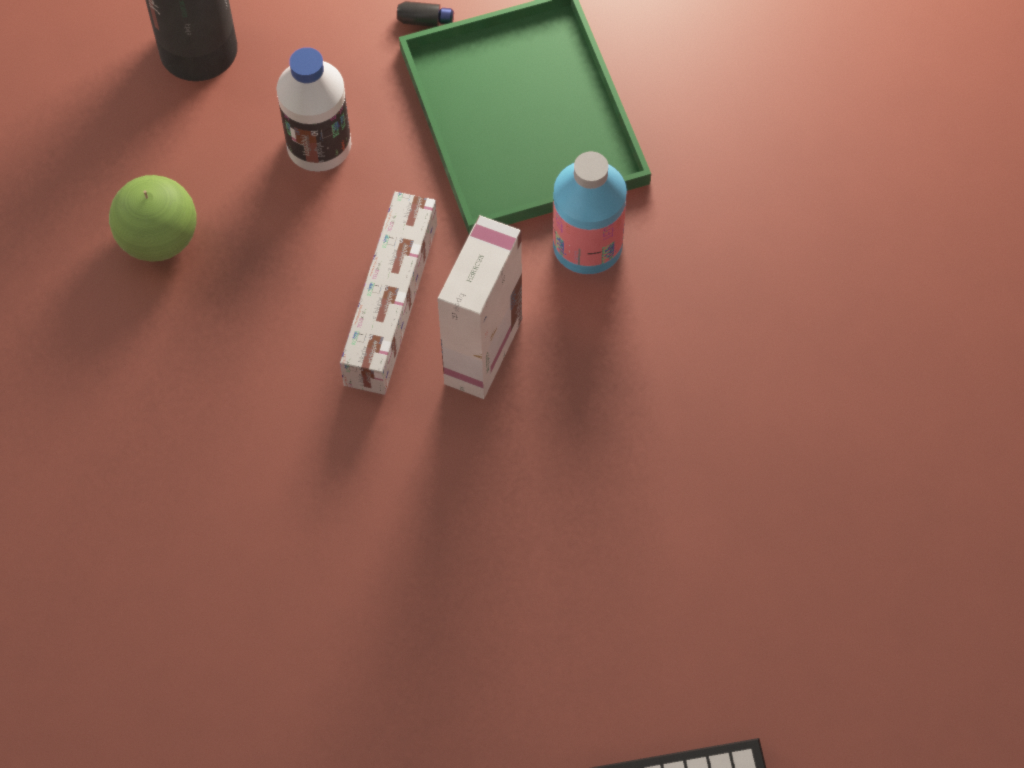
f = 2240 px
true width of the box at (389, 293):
0.05m
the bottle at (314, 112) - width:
0.06m
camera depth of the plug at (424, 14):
2.16m
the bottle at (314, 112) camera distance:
2.02m
